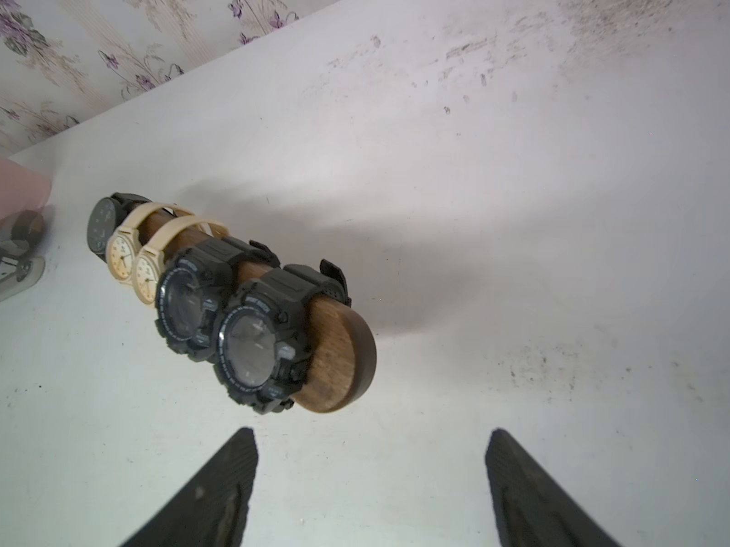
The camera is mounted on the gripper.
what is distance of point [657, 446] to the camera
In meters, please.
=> That's 0.161m.
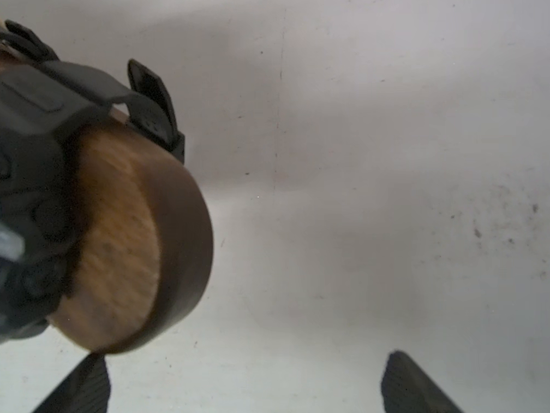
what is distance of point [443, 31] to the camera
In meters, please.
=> That's 0.151m.
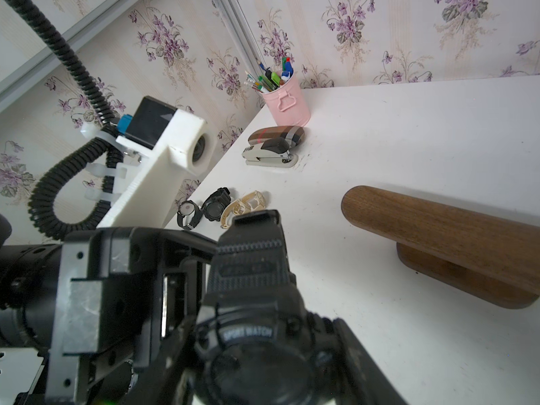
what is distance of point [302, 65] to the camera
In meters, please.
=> That's 0.664m.
